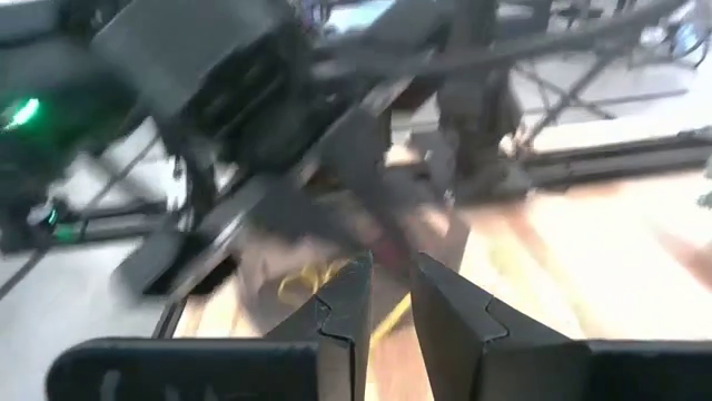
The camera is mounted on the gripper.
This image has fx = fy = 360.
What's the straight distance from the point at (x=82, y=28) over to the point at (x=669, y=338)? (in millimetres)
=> About 438mm
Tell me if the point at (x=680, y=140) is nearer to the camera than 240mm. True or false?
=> False
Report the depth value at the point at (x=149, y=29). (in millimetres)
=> About 118mm
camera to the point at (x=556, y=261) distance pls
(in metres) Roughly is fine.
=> About 0.38m
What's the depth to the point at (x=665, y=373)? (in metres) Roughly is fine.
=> About 0.04m
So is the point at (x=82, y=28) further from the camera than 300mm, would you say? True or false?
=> False
